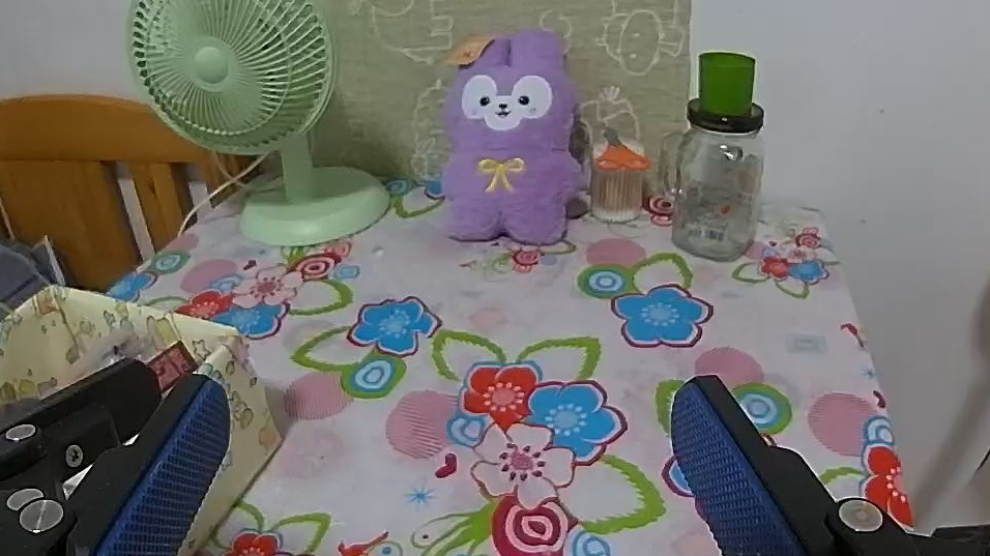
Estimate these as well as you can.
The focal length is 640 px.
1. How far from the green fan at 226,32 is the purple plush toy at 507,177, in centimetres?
29.3 centimetres
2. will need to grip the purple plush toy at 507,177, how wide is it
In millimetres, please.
119 millimetres
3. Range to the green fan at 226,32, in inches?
20.5 inches
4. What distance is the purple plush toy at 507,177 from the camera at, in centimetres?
60.5 centimetres
